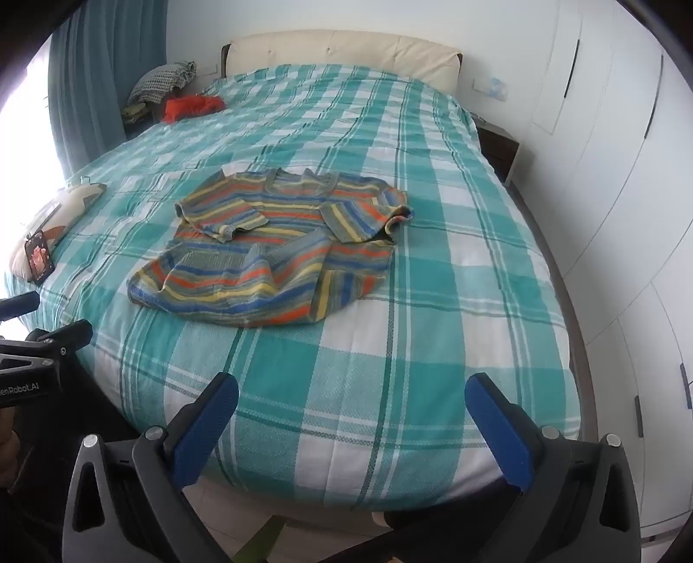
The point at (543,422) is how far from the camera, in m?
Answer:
Estimated at 0.217m.
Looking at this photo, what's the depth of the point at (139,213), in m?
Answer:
I'd estimate 0.424m.
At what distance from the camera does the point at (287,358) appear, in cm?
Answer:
The depth is 25.7cm.
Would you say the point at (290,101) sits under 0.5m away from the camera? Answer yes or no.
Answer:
no
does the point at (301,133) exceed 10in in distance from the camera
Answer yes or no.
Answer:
yes
